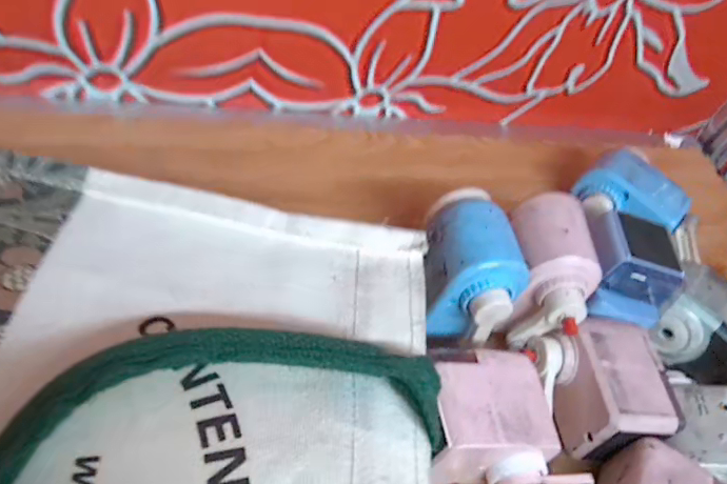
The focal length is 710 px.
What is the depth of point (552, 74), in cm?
66.7
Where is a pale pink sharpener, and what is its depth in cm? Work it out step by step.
Position in the image: (492, 392)
Edges: (491, 350), (495, 465)
Span in the image = √((495 - 491)² + (465 - 350)²) = 115 px
Real span ≈ 6.5 cm
Depth = focal length · real span / span in the image = 710 · 6.5 / 115 = 40.1 cm
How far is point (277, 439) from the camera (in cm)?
22.9
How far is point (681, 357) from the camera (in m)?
0.511
